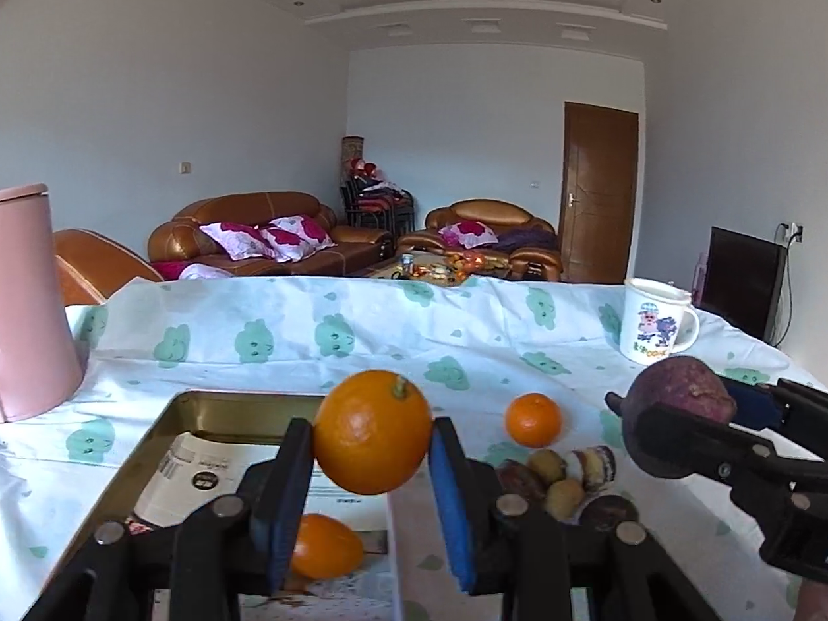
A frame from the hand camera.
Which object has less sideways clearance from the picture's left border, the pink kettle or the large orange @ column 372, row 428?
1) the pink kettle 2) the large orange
1

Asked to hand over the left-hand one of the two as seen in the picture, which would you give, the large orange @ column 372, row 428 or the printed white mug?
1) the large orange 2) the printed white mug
1

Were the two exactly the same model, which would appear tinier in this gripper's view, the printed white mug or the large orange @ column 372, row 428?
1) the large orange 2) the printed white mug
2

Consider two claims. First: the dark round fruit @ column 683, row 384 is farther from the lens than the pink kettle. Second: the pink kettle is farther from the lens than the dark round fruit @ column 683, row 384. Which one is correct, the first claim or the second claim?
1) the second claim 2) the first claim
1

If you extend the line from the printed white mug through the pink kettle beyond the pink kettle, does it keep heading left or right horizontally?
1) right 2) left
2

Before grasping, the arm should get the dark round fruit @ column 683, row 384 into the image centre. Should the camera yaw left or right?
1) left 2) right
2

